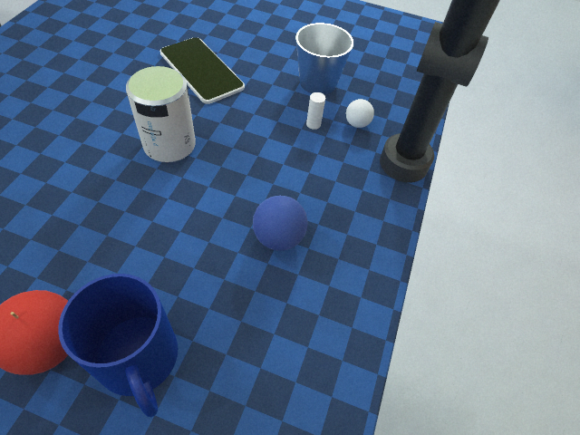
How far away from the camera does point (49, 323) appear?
0.40 m

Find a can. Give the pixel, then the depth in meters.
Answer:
(162,112), 0.527 meters

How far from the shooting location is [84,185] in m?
0.57

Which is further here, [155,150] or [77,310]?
[155,150]

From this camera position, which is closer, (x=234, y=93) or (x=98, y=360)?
(x=98, y=360)

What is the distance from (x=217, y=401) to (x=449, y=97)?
0.43m

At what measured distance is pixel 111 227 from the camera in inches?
21.16

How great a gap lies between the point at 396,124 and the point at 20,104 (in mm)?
579

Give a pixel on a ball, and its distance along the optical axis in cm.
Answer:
(360, 113), 63.9 cm

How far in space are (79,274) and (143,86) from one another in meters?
0.24

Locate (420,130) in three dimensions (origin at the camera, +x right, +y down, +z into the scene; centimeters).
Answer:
(16.8, -11.2, 54.8)

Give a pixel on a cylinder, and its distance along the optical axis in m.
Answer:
[315,111], 0.633 m

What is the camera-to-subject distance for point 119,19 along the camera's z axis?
2.594ft

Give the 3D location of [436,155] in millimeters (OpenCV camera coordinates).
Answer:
(222, -94, 650)

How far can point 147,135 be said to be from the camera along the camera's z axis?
0.56m

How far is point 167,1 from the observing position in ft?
2.74

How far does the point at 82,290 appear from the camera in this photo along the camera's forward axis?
0.38 meters

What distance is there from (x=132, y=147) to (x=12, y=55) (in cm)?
30.4

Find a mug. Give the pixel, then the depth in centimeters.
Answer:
(117, 333), 45.9 centimeters

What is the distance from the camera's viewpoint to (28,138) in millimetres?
611

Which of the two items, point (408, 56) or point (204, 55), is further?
point (408, 56)
